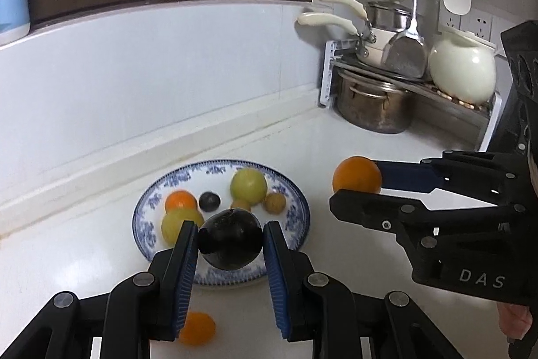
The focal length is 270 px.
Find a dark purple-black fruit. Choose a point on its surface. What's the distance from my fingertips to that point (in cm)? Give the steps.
Where the fingertips would meet: pixel (229, 230), depth: about 13.1 cm
Dark purple-black fruit: pixel (231, 240), depth: about 10.8 cm
Forward = object depth - fingertip depth = 10.8 - 13.1 = -2.3 cm
Right of the fingertips: about 0.1 cm
Down from the fingertips: about -0.1 cm
Straight-line distance = sqrt(forward^2 + right^2 + down^2) = sqrt((-2.3)^2 + 0.1^2 + (-0.1)^2) = 2.3 cm
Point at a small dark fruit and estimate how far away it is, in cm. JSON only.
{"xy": [209, 201], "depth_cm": 33.2}
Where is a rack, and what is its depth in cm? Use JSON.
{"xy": [327, 74], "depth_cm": 56.4}
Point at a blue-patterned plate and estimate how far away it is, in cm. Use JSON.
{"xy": [289, 189], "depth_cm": 35.9}
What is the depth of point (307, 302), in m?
0.071
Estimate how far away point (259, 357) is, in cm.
18.7
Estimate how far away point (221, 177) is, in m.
0.396
